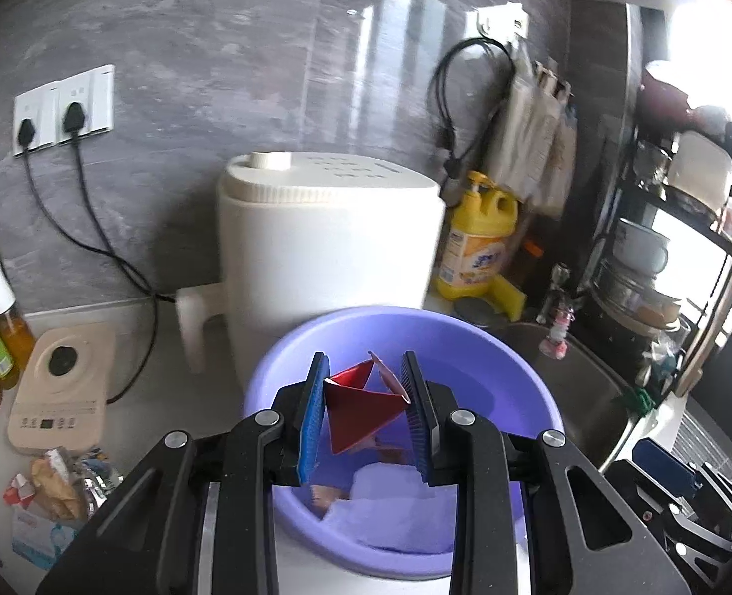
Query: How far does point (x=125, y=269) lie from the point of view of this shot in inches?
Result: 13.3 inches
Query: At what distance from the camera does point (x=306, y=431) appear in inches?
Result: 3.1 inches
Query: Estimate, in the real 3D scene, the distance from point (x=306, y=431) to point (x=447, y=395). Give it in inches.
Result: 1.8 inches
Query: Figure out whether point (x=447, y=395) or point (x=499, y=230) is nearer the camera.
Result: point (x=447, y=395)
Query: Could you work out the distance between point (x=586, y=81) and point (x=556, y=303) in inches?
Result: 20.6 inches
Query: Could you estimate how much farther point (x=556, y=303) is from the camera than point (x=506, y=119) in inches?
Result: 3.4 inches
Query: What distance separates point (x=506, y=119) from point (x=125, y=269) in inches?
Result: 25.6 inches
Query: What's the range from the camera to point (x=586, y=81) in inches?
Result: 16.8 inches
